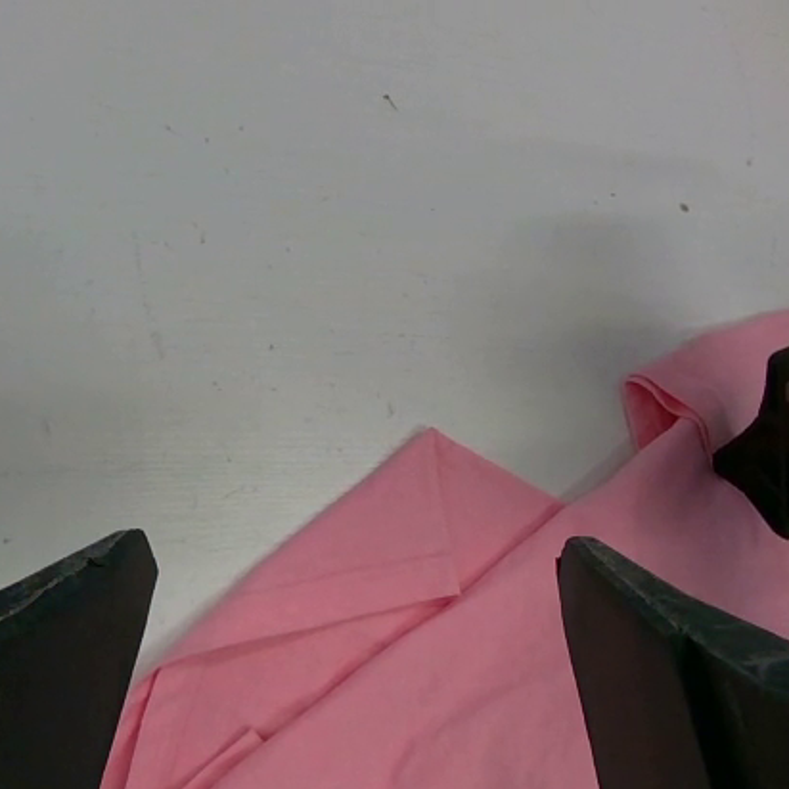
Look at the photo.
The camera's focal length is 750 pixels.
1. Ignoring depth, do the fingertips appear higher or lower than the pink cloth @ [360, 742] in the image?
higher
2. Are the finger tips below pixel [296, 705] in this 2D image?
no
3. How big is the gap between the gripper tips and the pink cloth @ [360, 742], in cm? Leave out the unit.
23.0
